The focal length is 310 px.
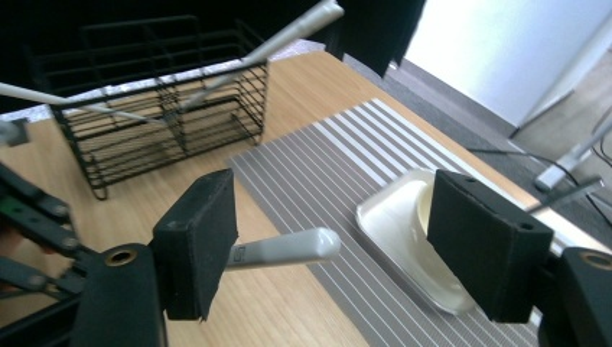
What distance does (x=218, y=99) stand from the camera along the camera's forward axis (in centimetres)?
47.8

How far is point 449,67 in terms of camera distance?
1.738 m

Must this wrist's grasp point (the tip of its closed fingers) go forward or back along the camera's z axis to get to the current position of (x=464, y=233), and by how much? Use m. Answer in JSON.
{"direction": "back", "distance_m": 0.029}

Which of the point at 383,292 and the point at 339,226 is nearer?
the point at 383,292

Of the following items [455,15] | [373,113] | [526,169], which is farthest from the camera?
[455,15]

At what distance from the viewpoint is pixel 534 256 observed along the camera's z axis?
0.066 meters

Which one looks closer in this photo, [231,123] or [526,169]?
[231,123]

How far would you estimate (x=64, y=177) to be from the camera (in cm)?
35.4

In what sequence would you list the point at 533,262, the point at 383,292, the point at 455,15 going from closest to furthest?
the point at 533,262 → the point at 383,292 → the point at 455,15

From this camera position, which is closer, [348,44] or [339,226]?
[339,226]

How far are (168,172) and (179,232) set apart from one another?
0.343 m

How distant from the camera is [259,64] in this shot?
0.331 m

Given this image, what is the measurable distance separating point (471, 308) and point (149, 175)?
1.250 ft

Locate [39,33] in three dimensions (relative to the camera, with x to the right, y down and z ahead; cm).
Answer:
(-78.5, -41.1, 92.2)

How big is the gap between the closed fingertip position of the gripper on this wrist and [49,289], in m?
0.181

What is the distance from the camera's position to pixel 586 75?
2.285m

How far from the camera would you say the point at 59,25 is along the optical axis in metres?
0.939

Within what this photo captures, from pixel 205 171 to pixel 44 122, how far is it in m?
0.229

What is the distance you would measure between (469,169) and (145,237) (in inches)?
17.05

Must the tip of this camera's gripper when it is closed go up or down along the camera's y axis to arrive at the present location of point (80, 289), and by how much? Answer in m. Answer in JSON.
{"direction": "down", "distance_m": 0.061}

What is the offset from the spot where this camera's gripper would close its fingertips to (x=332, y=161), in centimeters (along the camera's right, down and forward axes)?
(2.9, -2.3, 31.7)

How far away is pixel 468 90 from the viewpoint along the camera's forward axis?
66.91 inches

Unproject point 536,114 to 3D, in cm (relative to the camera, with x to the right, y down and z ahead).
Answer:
(122.2, -30.7, 164.7)

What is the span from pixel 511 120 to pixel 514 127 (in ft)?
0.131

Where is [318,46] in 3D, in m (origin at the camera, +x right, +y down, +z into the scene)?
(0.083, -0.807, 2.007)

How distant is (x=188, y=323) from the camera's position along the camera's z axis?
271 millimetres

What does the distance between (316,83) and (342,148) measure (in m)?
0.169
